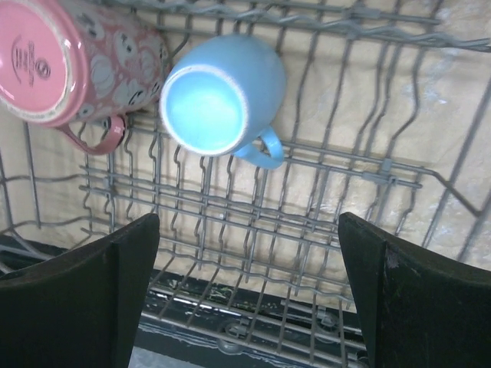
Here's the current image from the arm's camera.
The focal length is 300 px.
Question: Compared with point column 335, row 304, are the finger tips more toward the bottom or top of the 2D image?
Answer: top

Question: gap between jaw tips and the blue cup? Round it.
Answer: 8 centimetres

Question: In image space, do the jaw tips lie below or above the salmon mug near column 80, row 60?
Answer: below

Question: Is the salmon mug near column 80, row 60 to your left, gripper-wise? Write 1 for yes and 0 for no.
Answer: 1

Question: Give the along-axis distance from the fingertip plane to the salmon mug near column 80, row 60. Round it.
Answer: 10 centimetres

